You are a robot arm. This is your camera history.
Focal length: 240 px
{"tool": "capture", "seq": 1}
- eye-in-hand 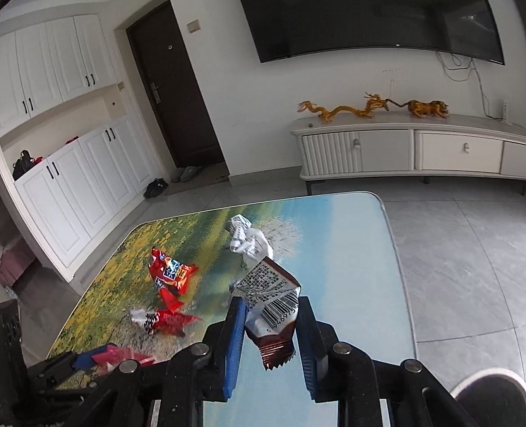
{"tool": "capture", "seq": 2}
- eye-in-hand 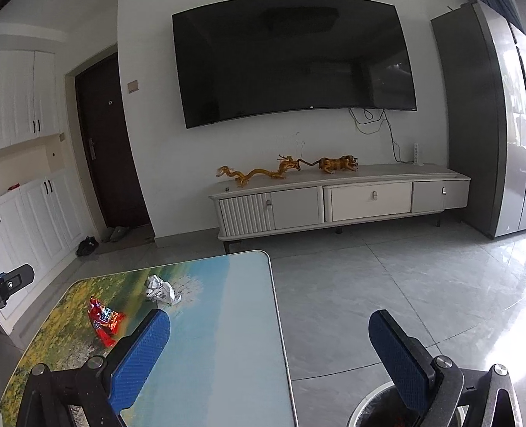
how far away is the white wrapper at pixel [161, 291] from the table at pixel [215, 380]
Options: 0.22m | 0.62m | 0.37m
0.22m

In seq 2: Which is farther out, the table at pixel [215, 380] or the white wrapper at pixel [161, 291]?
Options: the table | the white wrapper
the white wrapper

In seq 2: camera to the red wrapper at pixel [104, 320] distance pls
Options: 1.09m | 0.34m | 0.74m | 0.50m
0.34m

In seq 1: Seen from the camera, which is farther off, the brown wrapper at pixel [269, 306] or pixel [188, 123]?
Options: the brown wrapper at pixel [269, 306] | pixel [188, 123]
pixel [188, 123]

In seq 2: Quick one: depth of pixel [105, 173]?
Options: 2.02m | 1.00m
2.02m

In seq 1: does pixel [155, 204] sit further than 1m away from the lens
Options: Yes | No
Yes

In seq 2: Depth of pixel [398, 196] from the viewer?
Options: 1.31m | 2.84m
1.31m

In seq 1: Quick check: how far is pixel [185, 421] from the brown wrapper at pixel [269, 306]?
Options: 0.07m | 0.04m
0.07m

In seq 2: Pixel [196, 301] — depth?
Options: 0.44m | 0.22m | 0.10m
0.44m

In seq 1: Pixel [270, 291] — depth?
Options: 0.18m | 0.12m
0.12m

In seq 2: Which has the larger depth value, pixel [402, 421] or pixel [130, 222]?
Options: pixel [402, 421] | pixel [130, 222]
pixel [130, 222]

